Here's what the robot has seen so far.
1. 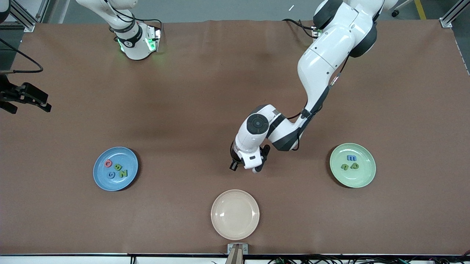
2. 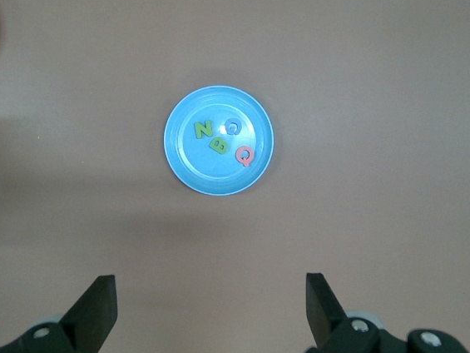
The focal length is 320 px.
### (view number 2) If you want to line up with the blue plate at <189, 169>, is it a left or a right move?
left

